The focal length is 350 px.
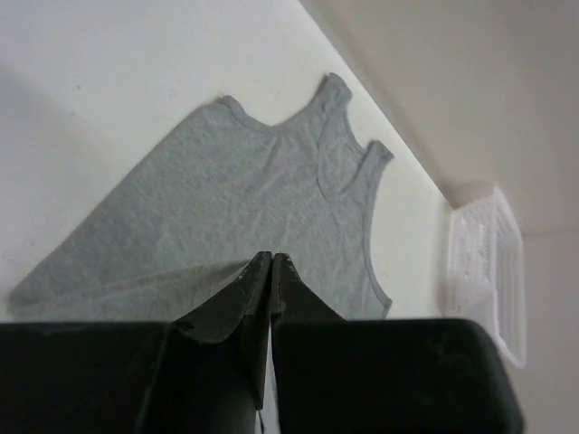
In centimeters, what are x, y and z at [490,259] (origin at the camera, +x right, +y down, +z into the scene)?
(41.4, 7.4, 69.6)

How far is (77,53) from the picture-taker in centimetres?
28.6

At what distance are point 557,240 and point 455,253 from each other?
30.5 cm

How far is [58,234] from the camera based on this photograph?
0.260 m

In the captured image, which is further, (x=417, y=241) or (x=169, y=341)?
(x=417, y=241)

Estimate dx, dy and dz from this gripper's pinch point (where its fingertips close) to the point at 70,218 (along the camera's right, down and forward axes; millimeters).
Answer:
(-158, -19, 118)

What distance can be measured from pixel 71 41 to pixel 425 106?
0.565 meters

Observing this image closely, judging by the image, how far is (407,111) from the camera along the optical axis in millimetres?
664

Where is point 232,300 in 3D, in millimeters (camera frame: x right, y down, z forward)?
(-13, 20, 92)

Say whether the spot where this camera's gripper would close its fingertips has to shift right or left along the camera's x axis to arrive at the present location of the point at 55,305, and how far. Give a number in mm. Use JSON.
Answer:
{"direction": "left", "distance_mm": 160}

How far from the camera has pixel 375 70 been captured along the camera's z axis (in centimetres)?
60.4

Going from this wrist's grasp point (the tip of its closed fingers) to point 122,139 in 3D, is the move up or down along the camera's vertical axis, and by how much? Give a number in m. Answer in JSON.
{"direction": "up", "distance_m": 0.088}

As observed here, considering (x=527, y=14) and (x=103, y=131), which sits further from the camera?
(x=527, y=14)

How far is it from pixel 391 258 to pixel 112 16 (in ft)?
1.679

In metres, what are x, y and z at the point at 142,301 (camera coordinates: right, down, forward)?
(-0.120, 0.068, 0.300)

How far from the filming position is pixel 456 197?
83.3 cm

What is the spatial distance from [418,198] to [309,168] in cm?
33.8

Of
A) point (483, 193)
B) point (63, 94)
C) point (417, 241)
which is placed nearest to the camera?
point (63, 94)

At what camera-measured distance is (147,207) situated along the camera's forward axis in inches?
12.29

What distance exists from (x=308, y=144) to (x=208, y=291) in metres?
0.247

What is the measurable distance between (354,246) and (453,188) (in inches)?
16.91

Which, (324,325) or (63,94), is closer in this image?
(324,325)

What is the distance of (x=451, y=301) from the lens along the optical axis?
728mm

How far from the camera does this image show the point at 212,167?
36.6 centimetres

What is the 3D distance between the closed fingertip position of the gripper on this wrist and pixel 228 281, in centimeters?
22.4

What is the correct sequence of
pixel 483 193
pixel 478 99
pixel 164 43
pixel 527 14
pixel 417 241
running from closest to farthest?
pixel 164 43
pixel 527 14
pixel 478 99
pixel 417 241
pixel 483 193

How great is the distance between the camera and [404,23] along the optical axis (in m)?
0.519
